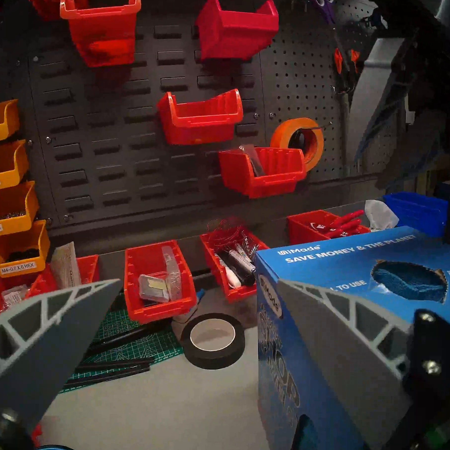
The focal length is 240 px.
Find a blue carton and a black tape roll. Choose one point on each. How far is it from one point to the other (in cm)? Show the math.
Blue carton: pixel (431, 275), depth ≈ 15.2 cm
Black tape roll: pixel (212, 339), depth ≈ 41.0 cm
Gap across the image ≈ 22.5 cm
Depth gap = 41.0 - 15.2 = 25.8 cm
Total distance = √(gap across the image² + depth gap²) = √(22.5² + 25.8²) = 34.2 cm
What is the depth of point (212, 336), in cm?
41.6
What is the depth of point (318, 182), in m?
0.592
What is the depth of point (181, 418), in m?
0.295
